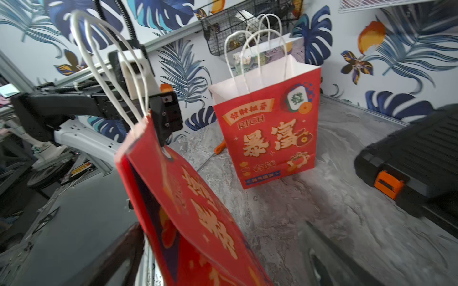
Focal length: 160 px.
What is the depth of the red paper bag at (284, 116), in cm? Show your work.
True size ≈ 20.9 cm
Endpoints: (224, 136), (318, 105)
Apparent size = √((318 − 224)² + (136 − 105)²) = 99 px
Distance from the camera = focal length × true size / apparent size = 160 × 20.9 / 99 = 33.8 cm
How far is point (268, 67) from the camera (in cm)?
38.4
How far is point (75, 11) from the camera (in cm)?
52.4
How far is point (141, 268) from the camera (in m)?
0.39
